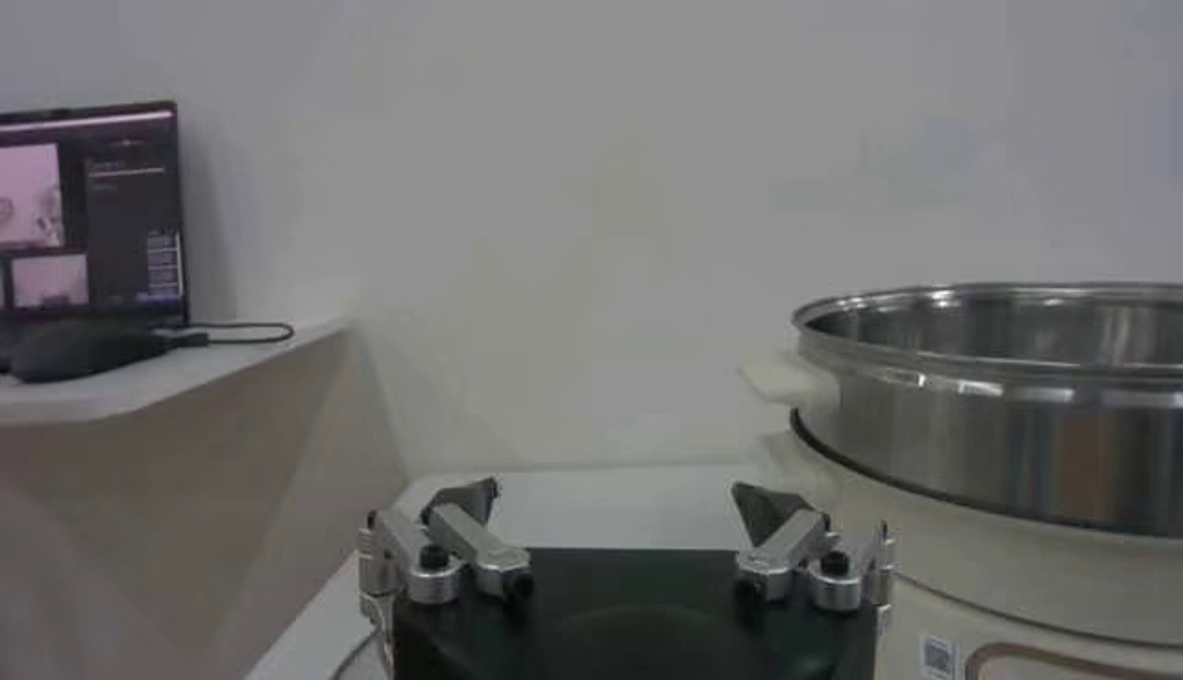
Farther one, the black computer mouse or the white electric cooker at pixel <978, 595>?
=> black computer mouse
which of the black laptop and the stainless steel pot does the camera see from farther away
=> black laptop
